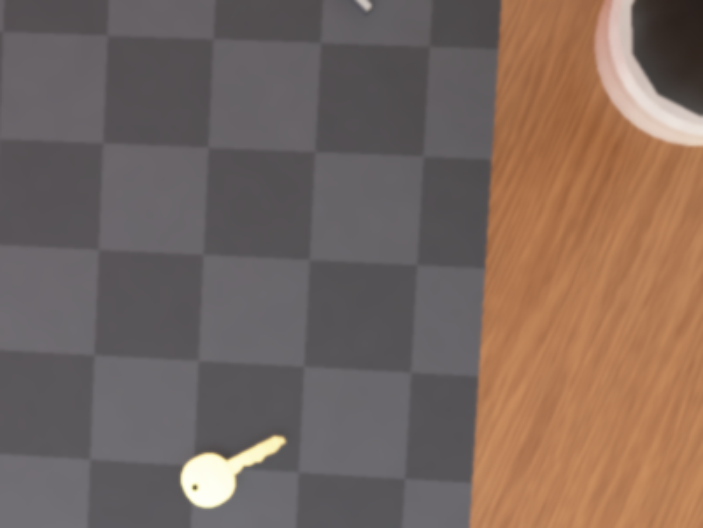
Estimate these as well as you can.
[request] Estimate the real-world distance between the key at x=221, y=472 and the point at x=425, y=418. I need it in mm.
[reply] 95
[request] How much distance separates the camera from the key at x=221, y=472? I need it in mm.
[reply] 353
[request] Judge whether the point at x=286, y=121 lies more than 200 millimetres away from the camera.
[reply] Yes
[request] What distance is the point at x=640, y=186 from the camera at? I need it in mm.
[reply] 367
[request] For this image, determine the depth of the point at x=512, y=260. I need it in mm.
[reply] 365
